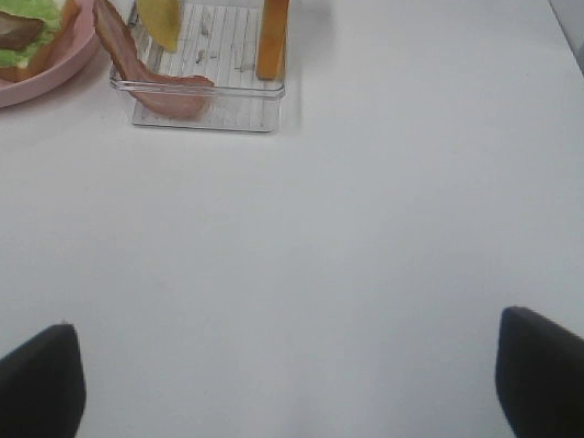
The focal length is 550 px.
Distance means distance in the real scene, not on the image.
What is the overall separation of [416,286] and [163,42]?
1.013ft

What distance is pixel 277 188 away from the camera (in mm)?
420

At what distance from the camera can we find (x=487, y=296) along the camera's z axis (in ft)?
1.250

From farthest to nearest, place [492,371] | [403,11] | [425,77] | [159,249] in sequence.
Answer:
[403,11], [425,77], [159,249], [492,371]

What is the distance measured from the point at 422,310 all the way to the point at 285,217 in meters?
0.117

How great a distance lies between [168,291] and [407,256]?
0.169 metres

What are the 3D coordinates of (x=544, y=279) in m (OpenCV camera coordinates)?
(0.177, 0.043, 0.392)

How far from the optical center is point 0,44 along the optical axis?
1.464ft

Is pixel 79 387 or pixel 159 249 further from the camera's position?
pixel 159 249

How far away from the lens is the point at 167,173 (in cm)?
42.1

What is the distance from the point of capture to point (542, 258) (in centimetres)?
40.2

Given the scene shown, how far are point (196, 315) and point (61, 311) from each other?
0.280 ft

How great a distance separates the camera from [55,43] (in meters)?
0.477

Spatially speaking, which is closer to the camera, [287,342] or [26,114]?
[287,342]

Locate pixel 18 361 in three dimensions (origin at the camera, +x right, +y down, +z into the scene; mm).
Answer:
(-48, 25, 97)

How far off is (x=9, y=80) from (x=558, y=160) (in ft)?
1.508

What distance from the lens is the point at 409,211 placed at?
16.43 inches

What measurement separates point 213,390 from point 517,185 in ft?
0.928

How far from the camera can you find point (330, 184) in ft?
1.400

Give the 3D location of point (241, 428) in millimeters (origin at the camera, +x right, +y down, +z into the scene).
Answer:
(-29, 121, 319)

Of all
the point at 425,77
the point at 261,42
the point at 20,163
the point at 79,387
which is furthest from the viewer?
the point at 425,77

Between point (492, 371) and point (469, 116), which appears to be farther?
point (469, 116)

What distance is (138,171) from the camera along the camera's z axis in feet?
1.378
